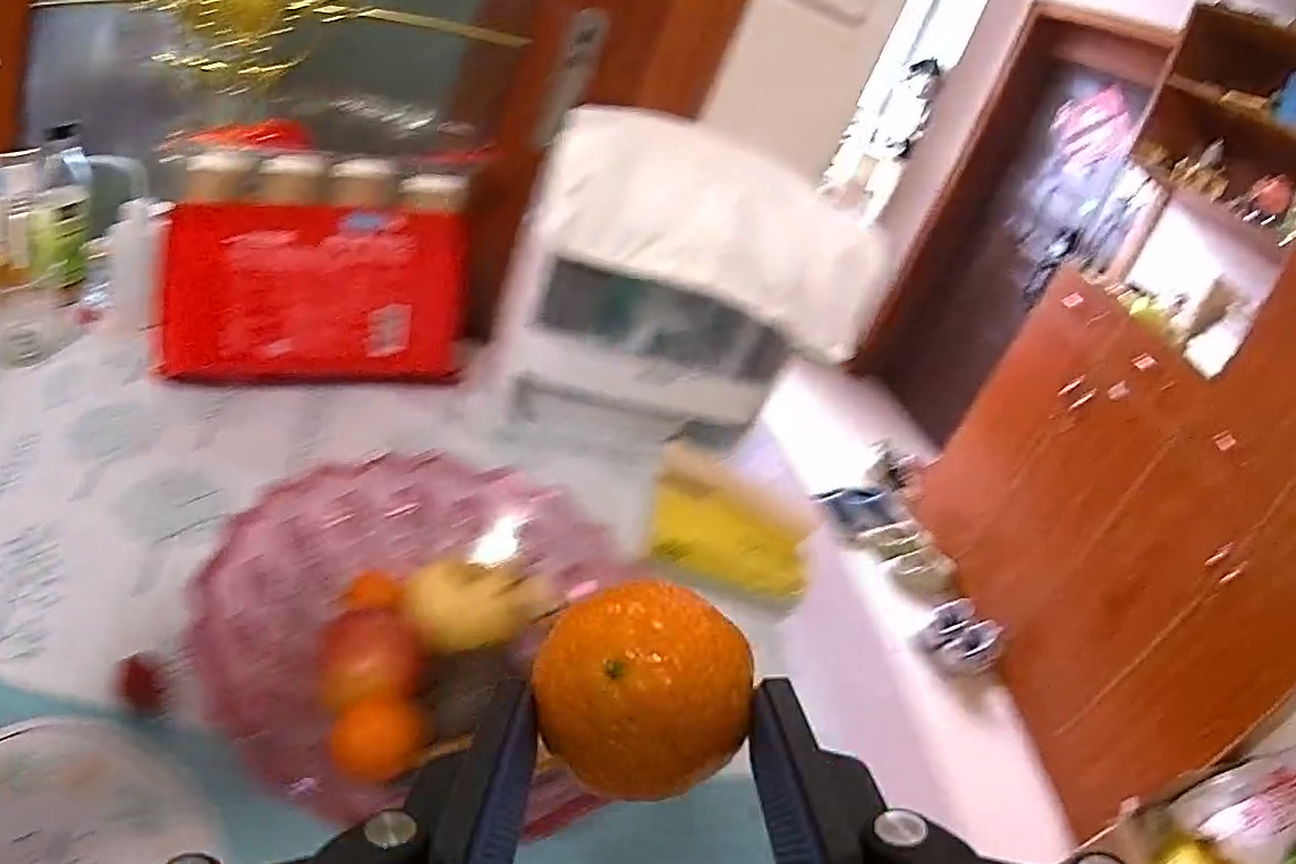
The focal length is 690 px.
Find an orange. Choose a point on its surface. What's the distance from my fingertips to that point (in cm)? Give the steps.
Where the fingertips would meet: pixel (647, 705), depth: about 12.9 cm
Orange: pixel (642, 674), depth: about 10.9 cm
Forward = object depth - fingertip depth = 10.9 - 12.9 = -2.0 cm
Right of the fingertips: about -0.1 cm
Down from the fingertips: about -1.1 cm
Distance = sqrt(forward^2 + right^2 + down^2) = sqrt((-2.0)^2 + (-0.1)^2 + (-1.1)^2) = 2.3 cm
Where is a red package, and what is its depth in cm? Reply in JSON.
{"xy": [264, 289], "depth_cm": 50.2}
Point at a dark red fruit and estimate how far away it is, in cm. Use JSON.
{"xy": [138, 678], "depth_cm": 29.8}
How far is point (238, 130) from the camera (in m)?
0.470
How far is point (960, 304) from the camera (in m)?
2.847
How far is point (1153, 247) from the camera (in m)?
1.733
